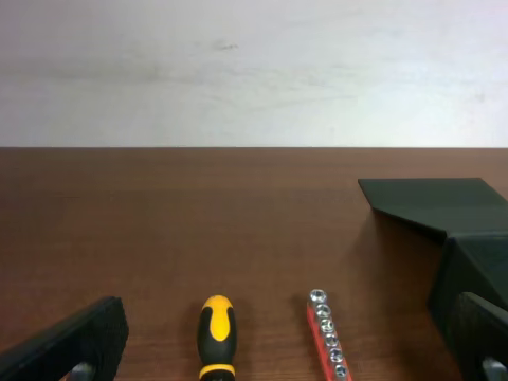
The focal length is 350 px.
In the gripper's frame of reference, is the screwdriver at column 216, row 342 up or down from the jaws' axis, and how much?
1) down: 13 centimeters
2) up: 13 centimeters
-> 1)
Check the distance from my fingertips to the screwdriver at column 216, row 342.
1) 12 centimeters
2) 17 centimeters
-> 2)
